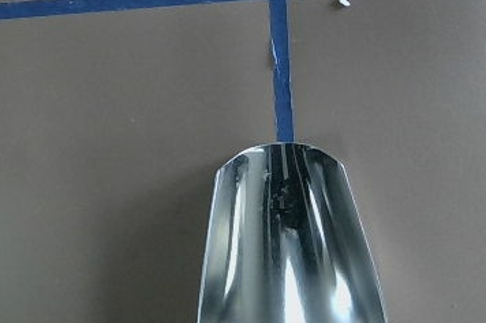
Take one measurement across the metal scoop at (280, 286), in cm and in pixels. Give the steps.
Actual size ≈ 9.3 cm
Edges: (201, 286), (378, 286)
Size in pixels = 378 - 201 = 177 px
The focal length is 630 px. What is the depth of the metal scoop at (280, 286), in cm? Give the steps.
Depth = focal length × actual size / size in pixels = 630 × 9.3 / 177 = 33.1 cm
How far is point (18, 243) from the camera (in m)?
0.377
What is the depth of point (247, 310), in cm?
33.3
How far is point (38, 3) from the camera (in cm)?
37.9
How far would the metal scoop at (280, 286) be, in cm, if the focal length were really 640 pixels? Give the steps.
Depth = focal length × actual size / size in pixels = 640 × 9.3 / 177 = 33.6 cm
